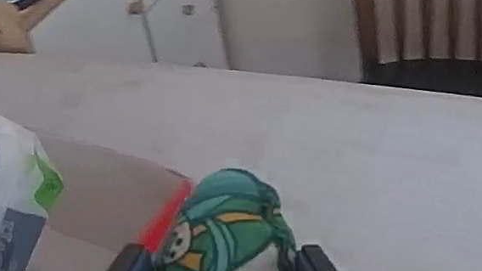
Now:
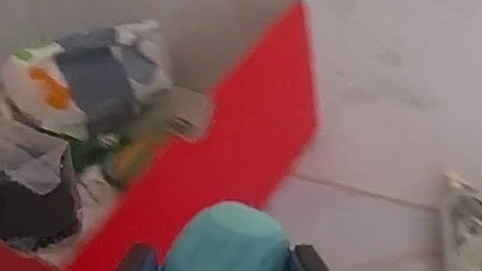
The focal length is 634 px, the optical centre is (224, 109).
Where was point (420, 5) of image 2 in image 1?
[328, 146]
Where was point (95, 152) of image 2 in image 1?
out of view
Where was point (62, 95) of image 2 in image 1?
out of view
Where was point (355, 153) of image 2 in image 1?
out of view
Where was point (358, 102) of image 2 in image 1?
hidden
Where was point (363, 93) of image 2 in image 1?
hidden
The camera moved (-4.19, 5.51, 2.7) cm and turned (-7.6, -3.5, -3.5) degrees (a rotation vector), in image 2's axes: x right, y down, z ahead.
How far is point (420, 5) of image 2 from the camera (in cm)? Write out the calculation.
Same point in image 1: (328, 146)
Lens distortion: too large to triangulate
Depth ≈ 52.1 cm
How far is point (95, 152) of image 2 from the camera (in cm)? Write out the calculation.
Same point in image 1: out of view, so can't triangulate
Depth ≈ 40.8 cm
